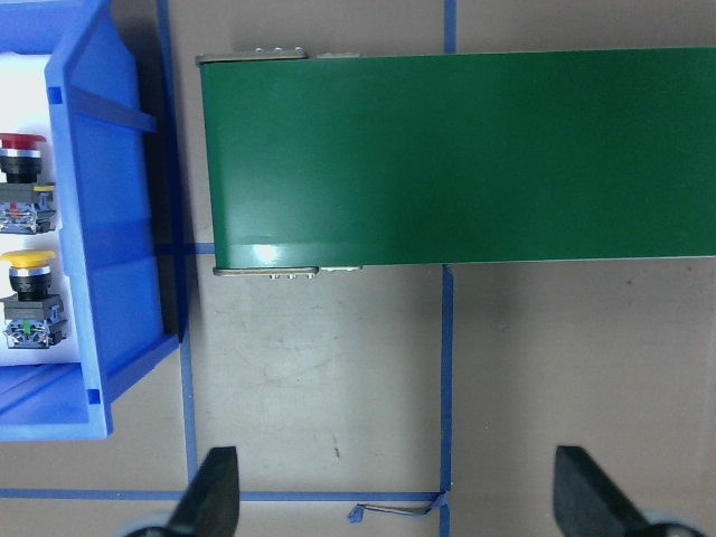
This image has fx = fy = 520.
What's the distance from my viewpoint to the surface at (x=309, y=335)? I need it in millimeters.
Estimated at 475 mm.
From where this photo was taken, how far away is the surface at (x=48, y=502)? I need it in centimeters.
50.3 cm from the camera.
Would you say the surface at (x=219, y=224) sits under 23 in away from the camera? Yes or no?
Yes.
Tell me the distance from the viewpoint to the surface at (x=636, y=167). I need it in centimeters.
About 38.2 cm.
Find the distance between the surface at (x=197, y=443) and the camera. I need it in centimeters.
49.2 cm or so.
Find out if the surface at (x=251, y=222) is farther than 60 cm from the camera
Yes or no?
No.
